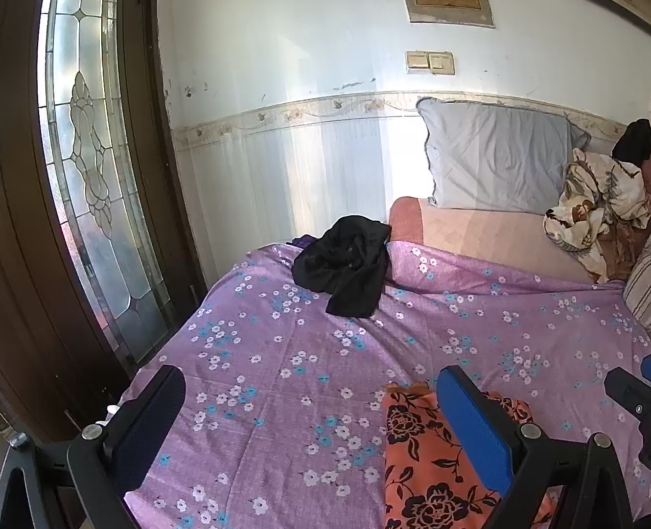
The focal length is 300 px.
Give me the direct distance from the orange cloth near (427, 478) to the spot at (480, 339).
(1) 257 mm (2) 400 mm (3) 164 mm (4) 624 mm
Answer:
2
Estimate the true distance between the spot at (315, 55) and the spot at (434, 467).
(1) 1199 mm (2) 5682 mm (3) 2610 mm
Answer:
1
Measure the spot at (296, 204) to the spot at (281, 227), straight line.
(1) 37 mm (2) 124 mm (3) 68 mm
Answer:
2
